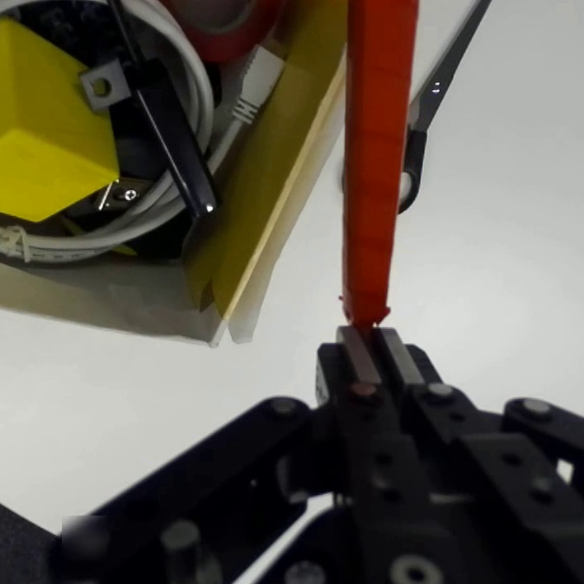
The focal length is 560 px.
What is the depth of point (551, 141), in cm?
36.3
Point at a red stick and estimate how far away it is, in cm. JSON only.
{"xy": [379, 148], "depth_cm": 13.9}
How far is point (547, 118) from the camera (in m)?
0.354
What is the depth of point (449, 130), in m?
0.342
